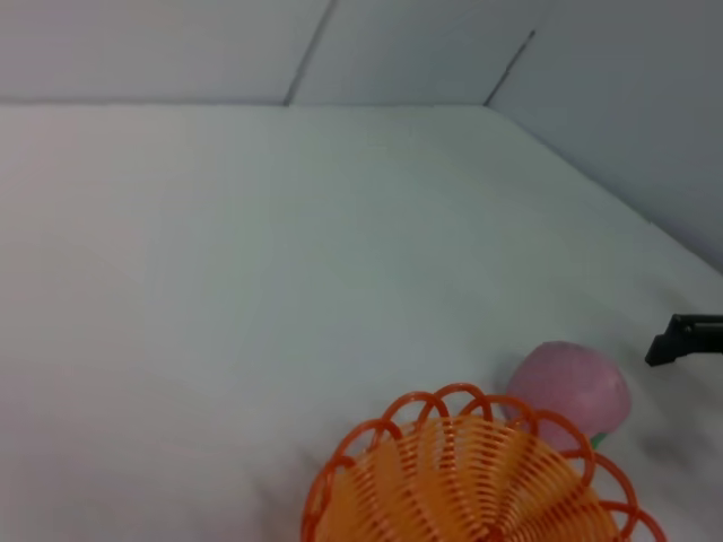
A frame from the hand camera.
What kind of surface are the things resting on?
They are resting on a plain, pale, smooth surface.

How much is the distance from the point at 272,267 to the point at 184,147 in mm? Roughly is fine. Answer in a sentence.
distance from the point at 272,267 to the point at 184,147 is roughly 115 millimetres

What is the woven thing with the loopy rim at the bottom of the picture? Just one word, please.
Basket

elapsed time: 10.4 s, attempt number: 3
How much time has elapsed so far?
The elapsed time is 10.4 seconds.

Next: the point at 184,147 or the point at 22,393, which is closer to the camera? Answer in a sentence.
Looking at the point at 184,147 and the point at 22,393, the camera sits closer to the point at 22,393.

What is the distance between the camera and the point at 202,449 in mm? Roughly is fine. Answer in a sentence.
The distance between the lens and the point at 202,449 is 271 millimetres.

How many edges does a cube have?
A cube has twelve edges.

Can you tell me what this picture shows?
An orange woven basket with a looped rim sits near a rounded pink object on a pale surface, with a black object poking in at the right edge.

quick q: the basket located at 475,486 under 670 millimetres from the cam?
Yes

